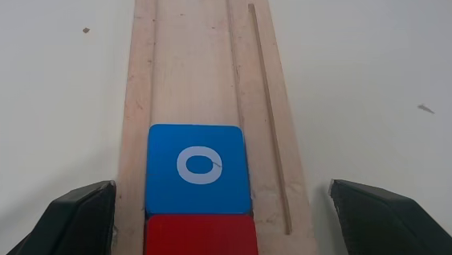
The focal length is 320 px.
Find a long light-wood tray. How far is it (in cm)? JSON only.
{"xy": [204, 66], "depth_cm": 12.9}
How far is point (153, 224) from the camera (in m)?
0.089
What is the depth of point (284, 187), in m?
0.101
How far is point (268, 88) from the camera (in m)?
0.121
